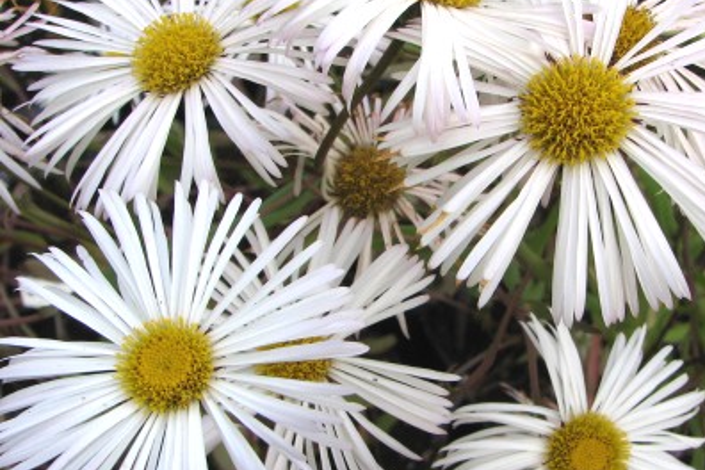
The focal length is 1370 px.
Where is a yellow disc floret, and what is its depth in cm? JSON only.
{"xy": [575, 111], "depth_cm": 15.8}
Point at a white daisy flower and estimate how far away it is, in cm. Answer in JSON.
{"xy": [595, 143], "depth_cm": 16.1}
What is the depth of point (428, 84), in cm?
14.5
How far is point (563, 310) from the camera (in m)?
0.15
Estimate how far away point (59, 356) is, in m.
0.16
